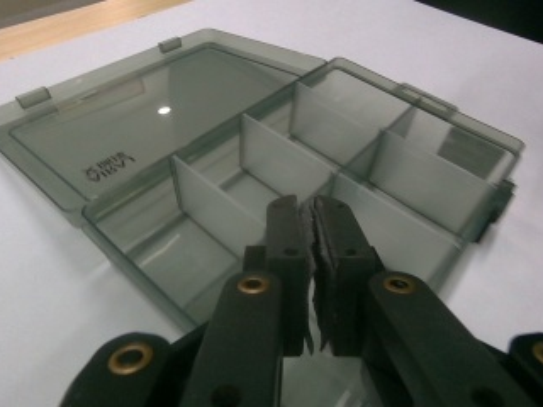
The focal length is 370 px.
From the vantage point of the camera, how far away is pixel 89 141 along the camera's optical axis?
23.4cm

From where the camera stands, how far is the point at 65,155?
0.222 meters

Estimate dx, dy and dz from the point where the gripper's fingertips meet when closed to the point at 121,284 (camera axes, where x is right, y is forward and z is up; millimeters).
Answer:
(-81, 62, -31)

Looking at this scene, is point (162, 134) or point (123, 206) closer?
point (123, 206)

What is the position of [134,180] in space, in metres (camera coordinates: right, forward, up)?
(-0.064, 0.171, 0.011)

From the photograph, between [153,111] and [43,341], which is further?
[153,111]

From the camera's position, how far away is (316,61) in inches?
10.70

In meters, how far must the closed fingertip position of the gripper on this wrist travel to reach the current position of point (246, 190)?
0.110

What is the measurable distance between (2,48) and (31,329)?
310 mm

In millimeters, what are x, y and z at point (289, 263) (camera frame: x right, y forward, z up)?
(4, 76, -12)

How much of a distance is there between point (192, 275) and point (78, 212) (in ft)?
0.193

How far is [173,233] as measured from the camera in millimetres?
195

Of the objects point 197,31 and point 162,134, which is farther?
point 197,31

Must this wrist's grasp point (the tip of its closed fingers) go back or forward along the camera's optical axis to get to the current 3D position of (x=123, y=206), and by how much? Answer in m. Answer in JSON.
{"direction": "forward", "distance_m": 0.059}

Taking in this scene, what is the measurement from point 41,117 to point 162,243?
0.135 meters

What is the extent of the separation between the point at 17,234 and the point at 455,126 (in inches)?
10.08

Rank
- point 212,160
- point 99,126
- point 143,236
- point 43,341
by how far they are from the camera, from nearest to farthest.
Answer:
point 43,341
point 143,236
point 212,160
point 99,126

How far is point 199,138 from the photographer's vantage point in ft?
0.620

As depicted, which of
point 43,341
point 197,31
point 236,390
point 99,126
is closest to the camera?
point 236,390

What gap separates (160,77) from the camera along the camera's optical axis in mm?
289

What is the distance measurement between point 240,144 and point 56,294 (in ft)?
0.398

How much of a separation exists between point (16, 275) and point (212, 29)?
250 mm

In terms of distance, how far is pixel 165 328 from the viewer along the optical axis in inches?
6.46

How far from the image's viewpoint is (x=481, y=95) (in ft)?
1.031

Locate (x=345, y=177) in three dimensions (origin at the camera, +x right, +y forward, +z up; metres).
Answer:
(0.035, 0.177, 0.013)

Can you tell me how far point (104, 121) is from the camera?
9.78 inches

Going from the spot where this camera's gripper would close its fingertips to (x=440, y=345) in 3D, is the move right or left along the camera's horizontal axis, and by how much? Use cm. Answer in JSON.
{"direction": "right", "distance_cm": 1.6}
